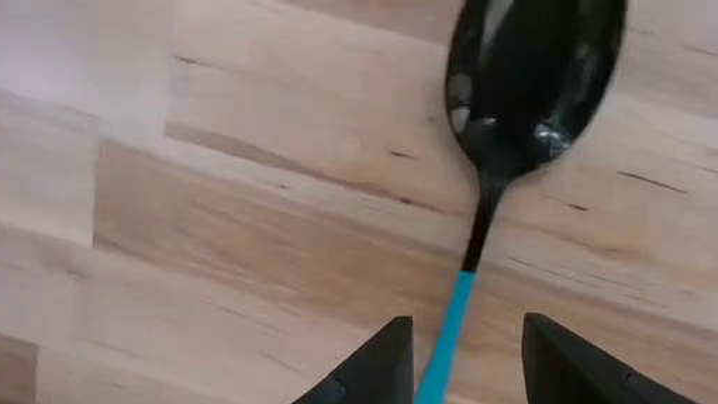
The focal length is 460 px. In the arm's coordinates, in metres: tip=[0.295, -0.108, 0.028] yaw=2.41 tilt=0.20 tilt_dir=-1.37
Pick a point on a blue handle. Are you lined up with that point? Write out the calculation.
Blue handle: at (448, 338)
Spot straight below the gripper: (473, 287)
Gap right in the image ≈ -0.008 m
Gap up in the image ≈ -0.018 m
Image right, in the arm's axes = (cos(yaw), sin(yaw)) = (cos(2.41), sin(2.41)) = (-0.744, 0.668)
Image up, in the arm's axes = (-sin(yaw), cos(yaw)) = (-0.668, -0.744)
Move = gap right × image right + gap up × image up = -0.008 × (-0.744, 0.668) + (-0.018) × (-0.668, -0.744) = (0.018, 0.008) m
Goal = tip + move = (0.295, -0.108) + (0.018, 0.008) = (0.313, -0.100) m
Length of the move = √(0.018² + 0.008²) = 0.01970 m
Lined up (within 0.02 m)? 0.01970 < 0.02, so yes
